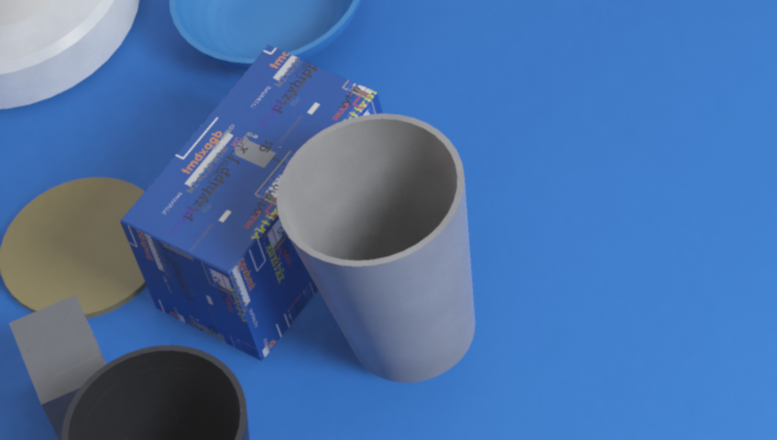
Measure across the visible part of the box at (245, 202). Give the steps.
Physical span ≈ 13.8 cm
Opposite edges: (186, 321), (314, 65)
Apparent span = √((314 − 186)² + (321 − 65)²) = 286 px
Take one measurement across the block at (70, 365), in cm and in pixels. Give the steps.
Physical span ≈ 3.4 cm
Opposite edges: (32, 382), (101, 353)
Apparent span = √((101 − 32)² + (382 − 353)²) = 75 px
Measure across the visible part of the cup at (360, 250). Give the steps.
Physical span ≈ 7.9 cm
Opposite edges: (299, 255), (468, 242)
Apparent span = √((468 − 299)² + (255 − 242)²) = 169 px
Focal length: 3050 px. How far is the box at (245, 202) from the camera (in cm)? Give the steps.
Distance from the camera = focal length × physical span ÷ apparent span = 3050 × 13.8 ÷ 286 = 147.2 cm
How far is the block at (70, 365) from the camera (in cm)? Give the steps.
Distance from the camera = focal length × physical span ÷ apparent span = 3050 × 3.4 ÷ 75 = 138.3 cm
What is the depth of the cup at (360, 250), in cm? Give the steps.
Distance from the camera = focal length × physical span ÷ apparent span = 3050 × 7.9 ÷ 169 = 142.6 cm
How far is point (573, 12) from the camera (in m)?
1.554
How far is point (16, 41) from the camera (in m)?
1.563
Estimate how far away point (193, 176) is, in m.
1.439
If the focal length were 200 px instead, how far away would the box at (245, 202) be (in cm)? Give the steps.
Distance from the camera = focal length × physical span ÷ apparent span = 200 × 13.8 ÷ 286 = 9.7 cm
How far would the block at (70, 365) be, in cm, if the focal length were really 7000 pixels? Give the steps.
Distance from the camera = focal length × physical span ÷ apparent span = 7000 × 3.4 ÷ 75 = 317.3 cm
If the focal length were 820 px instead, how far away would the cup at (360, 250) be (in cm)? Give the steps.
Distance from the camera = focal length × physical span ÷ apparent span = 820 × 7.9 ÷ 169 = 38.3 cm
